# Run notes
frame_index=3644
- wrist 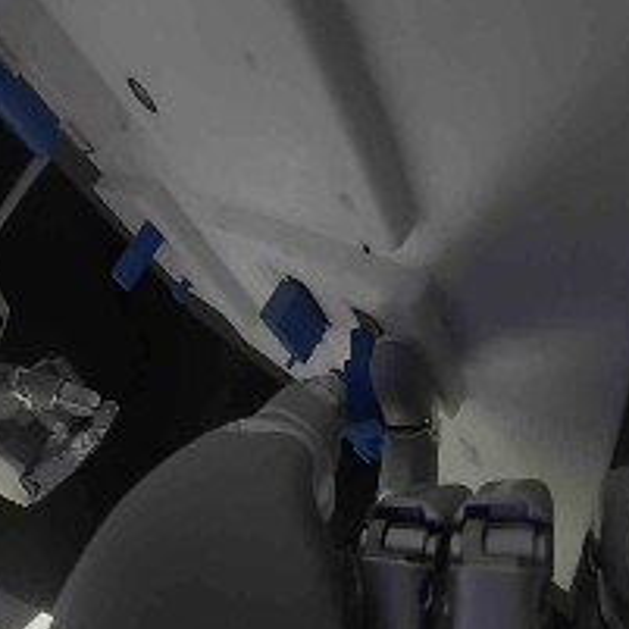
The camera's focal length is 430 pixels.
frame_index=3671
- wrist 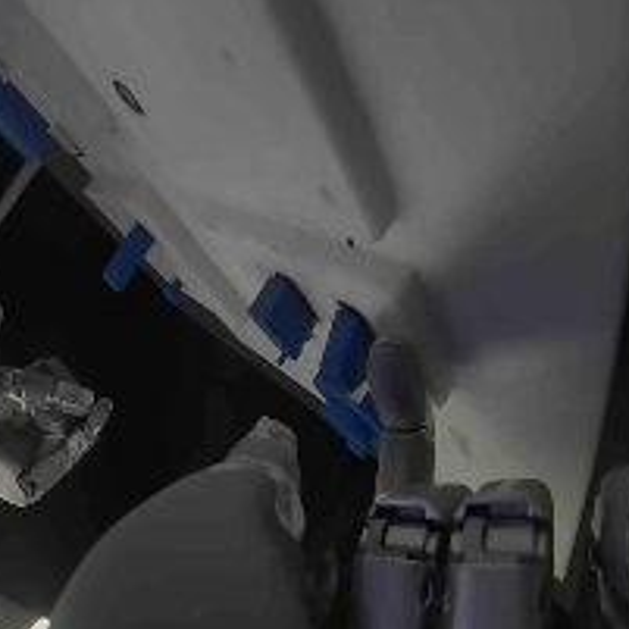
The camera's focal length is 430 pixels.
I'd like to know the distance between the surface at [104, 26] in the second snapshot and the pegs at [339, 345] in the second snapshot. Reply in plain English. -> Looks like 11.6 cm.
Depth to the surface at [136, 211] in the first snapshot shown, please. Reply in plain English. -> Roughly 28.3 cm from the viewpoint.
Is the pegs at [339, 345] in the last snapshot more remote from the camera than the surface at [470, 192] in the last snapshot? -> Yes.
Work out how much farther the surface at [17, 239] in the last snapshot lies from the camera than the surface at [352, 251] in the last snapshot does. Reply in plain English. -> About 72.7 cm further away.
